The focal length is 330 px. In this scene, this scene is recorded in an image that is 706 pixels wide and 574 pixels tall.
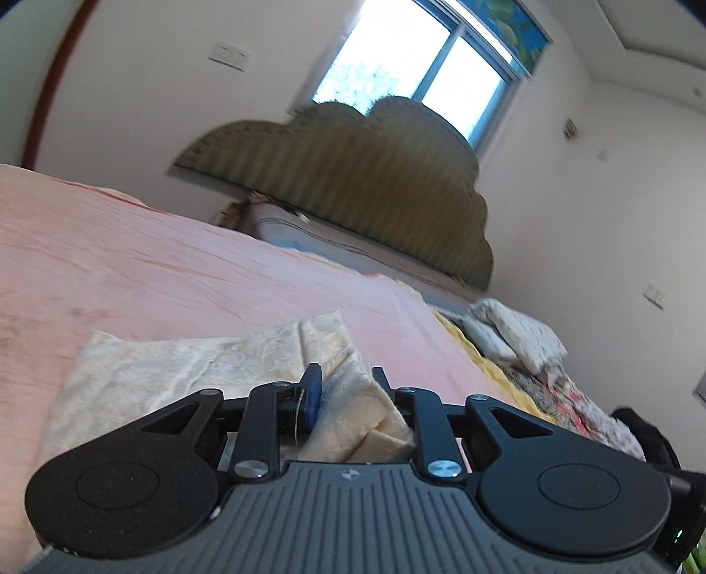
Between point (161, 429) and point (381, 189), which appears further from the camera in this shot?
point (381, 189)

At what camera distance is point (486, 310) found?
1.143 meters

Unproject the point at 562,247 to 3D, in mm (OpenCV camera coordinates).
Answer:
(1517, -357, 1968)

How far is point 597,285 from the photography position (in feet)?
5.578

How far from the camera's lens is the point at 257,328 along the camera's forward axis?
1.579ft

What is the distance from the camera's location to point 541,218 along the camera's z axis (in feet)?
7.043

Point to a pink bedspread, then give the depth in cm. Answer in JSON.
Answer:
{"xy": [176, 273], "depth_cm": 48.9}

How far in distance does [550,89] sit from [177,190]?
2.503m

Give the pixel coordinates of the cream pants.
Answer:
(185, 366)

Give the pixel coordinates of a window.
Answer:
(423,75)

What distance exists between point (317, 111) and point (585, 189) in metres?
1.941

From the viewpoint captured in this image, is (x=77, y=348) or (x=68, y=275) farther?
(x=68, y=275)

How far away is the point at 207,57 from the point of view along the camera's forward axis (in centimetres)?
107.9

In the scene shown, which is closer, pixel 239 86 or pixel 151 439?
pixel 151 439

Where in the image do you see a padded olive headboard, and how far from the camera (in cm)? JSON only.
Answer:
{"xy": [362, 185], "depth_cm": 162.9}

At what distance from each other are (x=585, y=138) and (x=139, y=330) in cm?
287.5

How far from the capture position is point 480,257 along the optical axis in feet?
7.246

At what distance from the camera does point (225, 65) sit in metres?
1.132

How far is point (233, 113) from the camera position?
49.84 inches

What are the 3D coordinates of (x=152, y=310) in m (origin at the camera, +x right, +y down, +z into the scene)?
(-0.268, 0.018, 0.388)

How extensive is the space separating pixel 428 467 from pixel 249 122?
154.4 cm
